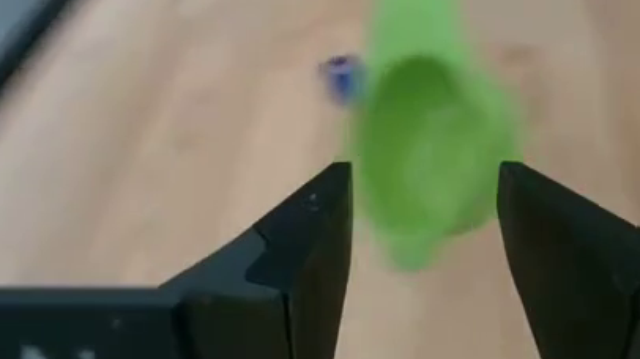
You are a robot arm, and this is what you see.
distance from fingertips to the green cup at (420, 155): 3.7 centimeters
